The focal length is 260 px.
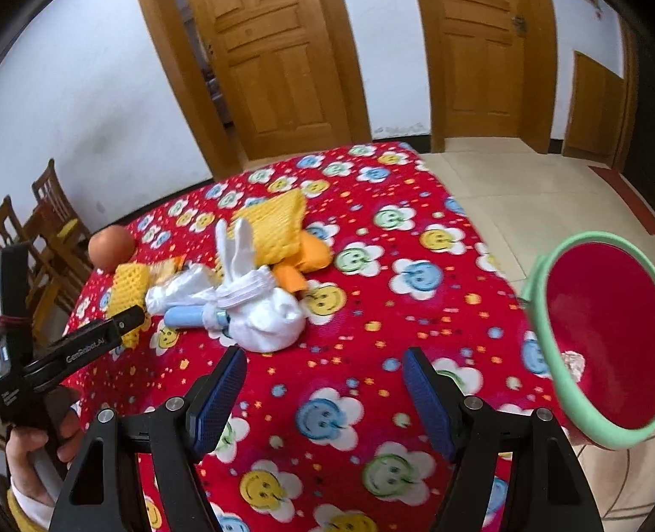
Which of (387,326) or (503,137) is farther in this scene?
(503,137)

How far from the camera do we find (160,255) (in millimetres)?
284

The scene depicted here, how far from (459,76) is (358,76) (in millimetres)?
715

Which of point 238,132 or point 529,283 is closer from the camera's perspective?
point 529,283

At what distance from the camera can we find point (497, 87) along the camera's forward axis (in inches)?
46.84

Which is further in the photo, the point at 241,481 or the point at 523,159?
the point at 523,159

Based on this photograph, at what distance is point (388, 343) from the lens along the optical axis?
0.157m

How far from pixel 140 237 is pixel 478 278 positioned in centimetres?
44.4

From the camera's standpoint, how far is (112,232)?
0.282m

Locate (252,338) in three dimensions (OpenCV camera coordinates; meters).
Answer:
(-0.048, 0.046, 0.160)

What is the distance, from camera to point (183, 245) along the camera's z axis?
0.285 meters

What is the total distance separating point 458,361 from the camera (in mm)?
138

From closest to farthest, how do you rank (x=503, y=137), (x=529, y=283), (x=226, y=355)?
(x=226, y=355) → (x=529, y=283) → (x=503, y=137)

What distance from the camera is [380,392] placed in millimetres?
138

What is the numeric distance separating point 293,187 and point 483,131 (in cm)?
184.8

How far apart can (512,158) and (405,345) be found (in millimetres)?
1759

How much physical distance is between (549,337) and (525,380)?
0.068 metres

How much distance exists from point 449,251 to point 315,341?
125mm

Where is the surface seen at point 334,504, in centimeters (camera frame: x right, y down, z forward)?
(0.4, 12.7, 9.7)

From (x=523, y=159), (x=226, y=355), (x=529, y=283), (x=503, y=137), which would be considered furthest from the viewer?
(x=503, y=137)

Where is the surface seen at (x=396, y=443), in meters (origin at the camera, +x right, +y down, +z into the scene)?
(0.038, 0.096, 0.116)

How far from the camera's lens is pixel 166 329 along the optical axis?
20.3 centimetres

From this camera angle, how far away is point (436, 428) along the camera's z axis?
6.9cm
